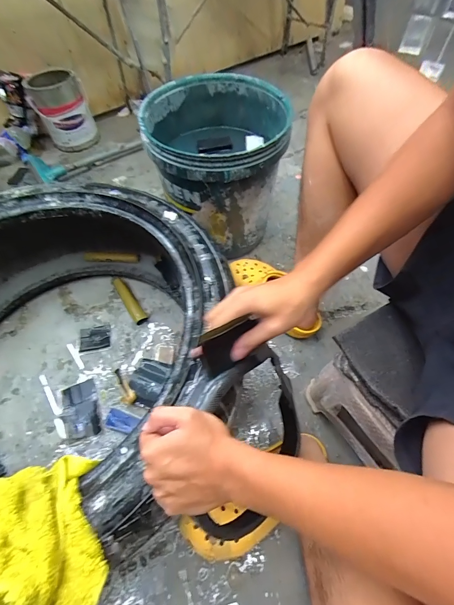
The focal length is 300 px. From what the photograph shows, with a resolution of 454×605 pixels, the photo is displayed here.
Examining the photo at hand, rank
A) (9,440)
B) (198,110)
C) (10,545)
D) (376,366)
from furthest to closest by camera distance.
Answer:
(198,110) → (9,440) → (376,366) → (10,545)

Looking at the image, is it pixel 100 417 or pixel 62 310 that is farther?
pixel 62 310

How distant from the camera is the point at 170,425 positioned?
0.957 ft

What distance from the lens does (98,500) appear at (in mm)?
318

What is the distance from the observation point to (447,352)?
1.085 feet

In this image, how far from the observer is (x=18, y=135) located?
1.021 meters

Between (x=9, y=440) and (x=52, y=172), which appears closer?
(x=9, y=440)

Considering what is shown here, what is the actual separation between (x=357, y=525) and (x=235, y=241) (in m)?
0.627

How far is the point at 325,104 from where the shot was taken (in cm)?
42.7

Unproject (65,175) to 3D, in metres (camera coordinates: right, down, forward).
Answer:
(-0.540, -0.424, 0.997)

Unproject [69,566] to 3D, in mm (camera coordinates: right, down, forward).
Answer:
(-148, 249, 280)

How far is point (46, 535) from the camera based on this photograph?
27.9 cm

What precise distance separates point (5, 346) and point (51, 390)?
18.1cm

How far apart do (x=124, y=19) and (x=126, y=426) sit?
1.240 metres

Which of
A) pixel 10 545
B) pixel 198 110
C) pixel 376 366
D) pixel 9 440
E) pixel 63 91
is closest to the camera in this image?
pixel 10 545

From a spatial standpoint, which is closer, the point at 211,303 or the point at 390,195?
the point at 390,195

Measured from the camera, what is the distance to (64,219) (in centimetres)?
61.5

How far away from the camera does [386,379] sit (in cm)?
41.8

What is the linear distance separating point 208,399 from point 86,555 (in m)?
0.185

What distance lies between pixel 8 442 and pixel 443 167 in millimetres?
812

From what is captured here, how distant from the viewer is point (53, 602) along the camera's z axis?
0.883ft

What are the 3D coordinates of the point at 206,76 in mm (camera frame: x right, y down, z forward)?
(-47, -515, 679)

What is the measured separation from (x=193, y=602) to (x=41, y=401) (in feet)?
1.482
